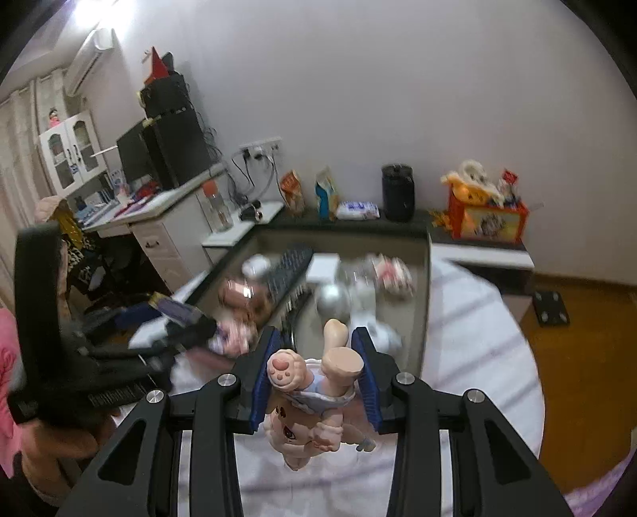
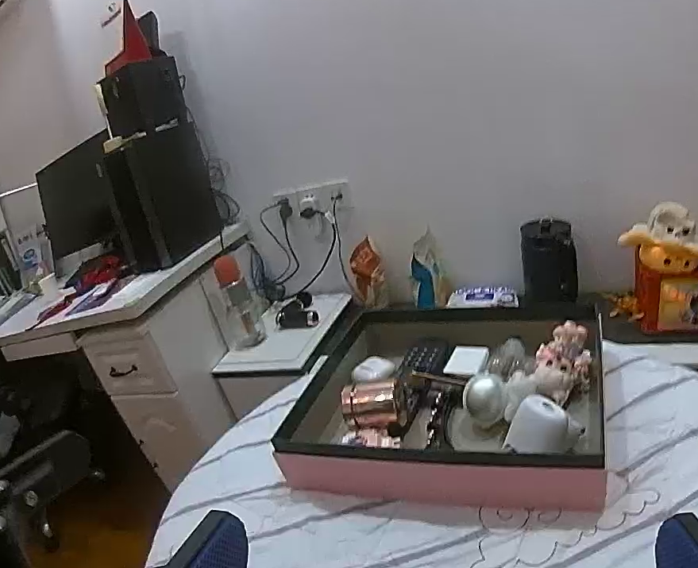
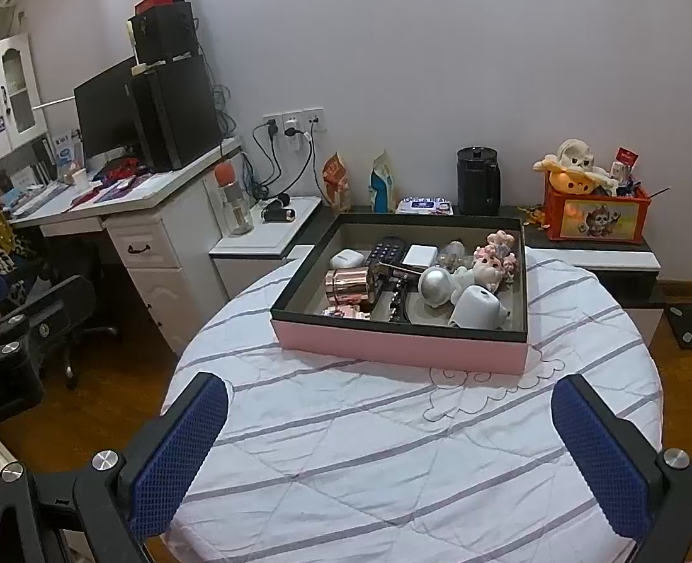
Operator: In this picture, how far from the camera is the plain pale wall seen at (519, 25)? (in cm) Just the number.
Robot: 91.5
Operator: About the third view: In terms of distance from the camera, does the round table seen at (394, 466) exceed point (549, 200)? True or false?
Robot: false
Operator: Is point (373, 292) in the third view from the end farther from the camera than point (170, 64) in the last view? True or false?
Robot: false
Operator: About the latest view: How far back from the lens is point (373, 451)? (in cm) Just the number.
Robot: 33.1
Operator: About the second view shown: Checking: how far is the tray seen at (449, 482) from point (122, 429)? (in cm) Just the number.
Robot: 212.6
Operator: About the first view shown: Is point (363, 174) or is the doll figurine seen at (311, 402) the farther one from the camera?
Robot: point (363, 174)
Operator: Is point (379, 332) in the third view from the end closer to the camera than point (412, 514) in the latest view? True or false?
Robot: true
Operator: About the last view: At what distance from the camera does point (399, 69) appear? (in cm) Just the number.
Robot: 112.6
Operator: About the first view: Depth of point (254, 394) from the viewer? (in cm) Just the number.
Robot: 7.3
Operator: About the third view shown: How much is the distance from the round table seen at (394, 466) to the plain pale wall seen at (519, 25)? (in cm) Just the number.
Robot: 122.1
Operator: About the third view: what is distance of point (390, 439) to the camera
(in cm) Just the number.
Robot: 33.9
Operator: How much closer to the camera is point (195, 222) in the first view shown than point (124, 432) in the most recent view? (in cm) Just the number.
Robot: 19.3
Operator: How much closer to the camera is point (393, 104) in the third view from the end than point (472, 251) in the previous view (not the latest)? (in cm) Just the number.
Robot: 54.4
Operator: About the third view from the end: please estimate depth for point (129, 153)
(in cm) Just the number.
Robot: 115.0
